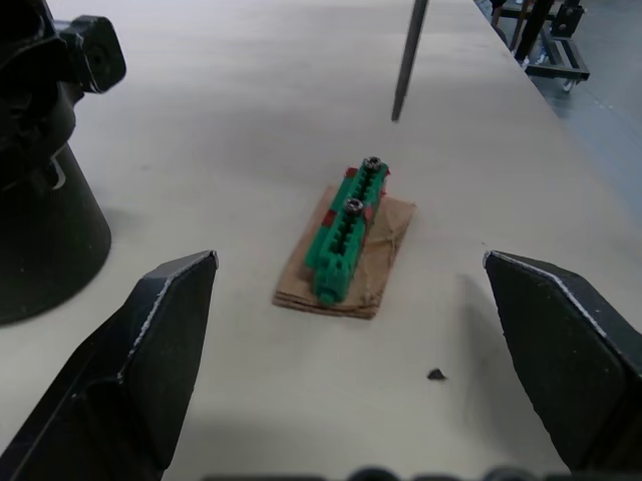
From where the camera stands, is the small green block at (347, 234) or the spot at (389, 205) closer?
The small green block at (347, 234)
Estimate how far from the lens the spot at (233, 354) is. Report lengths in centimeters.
Approximately 9.3 centimeters
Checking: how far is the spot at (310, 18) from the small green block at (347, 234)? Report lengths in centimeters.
Approximately 22.5 centimeters
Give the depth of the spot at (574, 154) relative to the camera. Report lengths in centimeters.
Approximately 15.5 centimeters
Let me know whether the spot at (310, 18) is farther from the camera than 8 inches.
Yes
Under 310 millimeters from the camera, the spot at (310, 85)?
Yes
